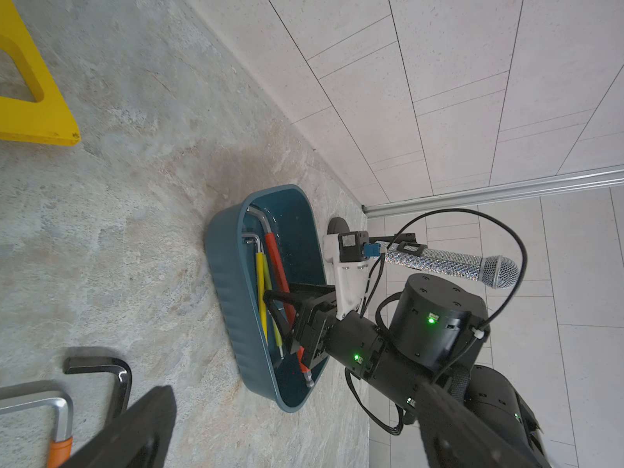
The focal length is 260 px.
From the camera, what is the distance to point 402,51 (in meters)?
0.370

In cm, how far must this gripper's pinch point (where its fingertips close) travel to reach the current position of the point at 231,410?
25.7

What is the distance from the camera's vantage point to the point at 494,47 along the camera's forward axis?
0.366 meters

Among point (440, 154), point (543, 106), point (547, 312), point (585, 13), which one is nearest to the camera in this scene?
point (585, 13)

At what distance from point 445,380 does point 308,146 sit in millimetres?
437

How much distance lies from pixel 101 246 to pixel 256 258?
174 mm

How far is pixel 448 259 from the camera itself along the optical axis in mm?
454

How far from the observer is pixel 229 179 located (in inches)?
12.70

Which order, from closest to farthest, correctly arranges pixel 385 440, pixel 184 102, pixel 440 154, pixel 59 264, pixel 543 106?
1. pixel 59 264
2. pixel 184 102
3. pixel 543 106
4. pixel 440 154
5. pixel 385 440

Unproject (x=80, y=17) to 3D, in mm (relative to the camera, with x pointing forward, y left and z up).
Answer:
(198, 179, 156)

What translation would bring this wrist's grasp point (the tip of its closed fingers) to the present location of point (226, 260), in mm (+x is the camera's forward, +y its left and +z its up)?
(165, 81, 29)

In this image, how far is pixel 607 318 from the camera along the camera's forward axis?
0.597m

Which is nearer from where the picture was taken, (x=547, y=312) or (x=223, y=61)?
(x=223, y=61)

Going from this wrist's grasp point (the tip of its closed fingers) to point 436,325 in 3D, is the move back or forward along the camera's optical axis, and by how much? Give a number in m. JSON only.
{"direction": "forward", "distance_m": 0.144}

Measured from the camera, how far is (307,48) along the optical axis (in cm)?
36.6

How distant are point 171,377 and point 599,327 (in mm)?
843

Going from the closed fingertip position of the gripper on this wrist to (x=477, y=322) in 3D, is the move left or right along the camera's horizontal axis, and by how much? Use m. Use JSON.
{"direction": "right", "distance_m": 0.151}

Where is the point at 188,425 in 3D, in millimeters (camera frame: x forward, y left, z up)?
(242, 121, -176)

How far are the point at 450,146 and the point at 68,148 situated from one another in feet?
1.998

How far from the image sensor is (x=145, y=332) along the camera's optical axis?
216mm

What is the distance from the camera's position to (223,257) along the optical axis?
26.0cm

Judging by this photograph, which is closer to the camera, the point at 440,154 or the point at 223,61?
the point at 223,61

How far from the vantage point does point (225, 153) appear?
1.052 feet

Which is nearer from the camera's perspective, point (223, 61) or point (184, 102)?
point (184, 102)

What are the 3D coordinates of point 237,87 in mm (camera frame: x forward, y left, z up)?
(353, 102, 183)

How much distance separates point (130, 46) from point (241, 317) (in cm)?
25.7

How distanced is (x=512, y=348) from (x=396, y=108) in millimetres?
602
